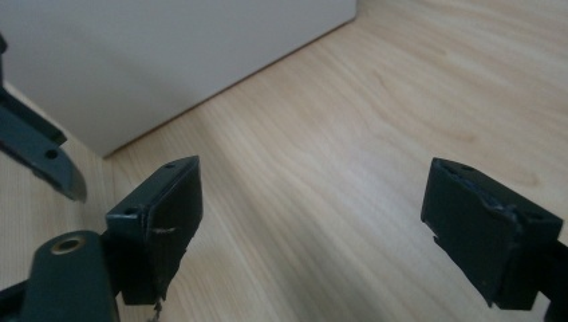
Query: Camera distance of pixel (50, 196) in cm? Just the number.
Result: 23.2
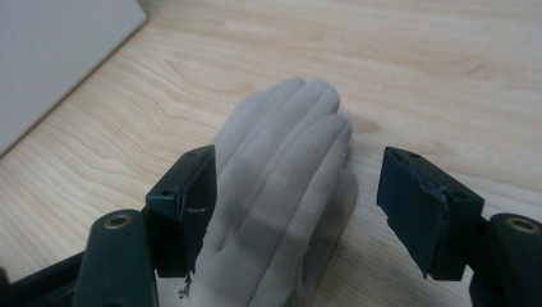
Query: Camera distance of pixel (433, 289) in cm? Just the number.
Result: 11.4
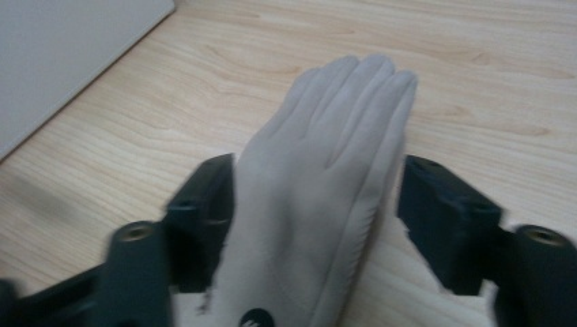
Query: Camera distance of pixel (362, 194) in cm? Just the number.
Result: 13.2
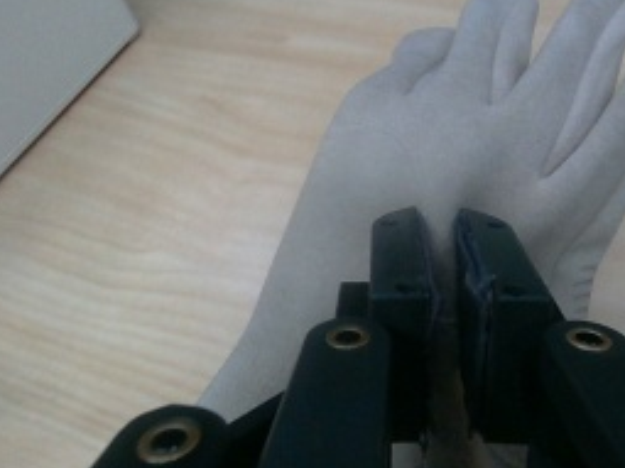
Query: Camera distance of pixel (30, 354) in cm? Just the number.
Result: 23.5
